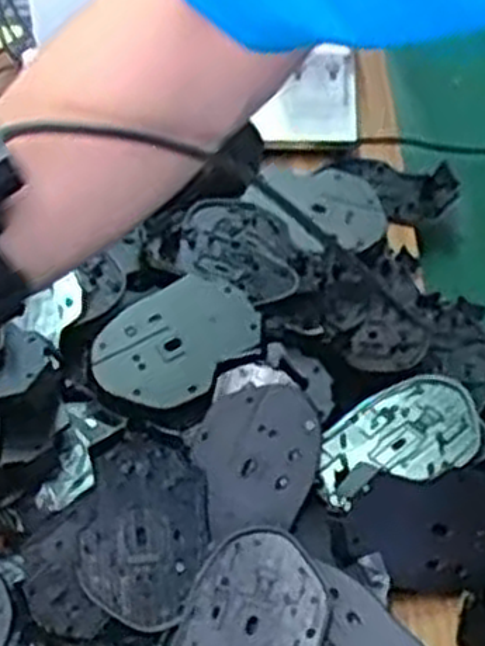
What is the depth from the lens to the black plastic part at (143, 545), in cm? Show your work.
Edges: (171, 438), (127, 628)
Real span across the line of sight ≈ 11.4 cm
Span in pixels = √((171 − 127)² + (628 − 438)²) = 195 px
Focal length ≈ 990 px
Depth = focal length × real span ÷ span in pixels = 990 × 11.4 ÷ 195 = 57.9 cm
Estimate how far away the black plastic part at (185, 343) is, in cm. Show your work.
Edges: (98, 386), (249, 300)
Real span across the line of sight ≈ 11.0 cm
Span in pixels = √((249 − 98)² + (386 − 300)²) = 174 px
Depth = focal length × real span ÷ span in pixels = 990 × 11.0 ÷ 174 = 62.6 cm
